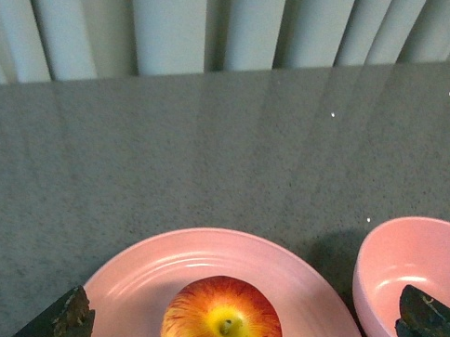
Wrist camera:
<question>For a robot that picked up the bowl at column 437, row 256, which way would it carry it to reach the apple, left or right in the frame?</question>
<answer>left</answer>
<question>Should the gripper go down or up in the frame to narrow its gap to the apple?</question>
<answer>down</answer>
<question>To reach the apple, which vertical direction in the picture must the bowl at column 437, row 256 travel?</question>
<answer>down</answer>
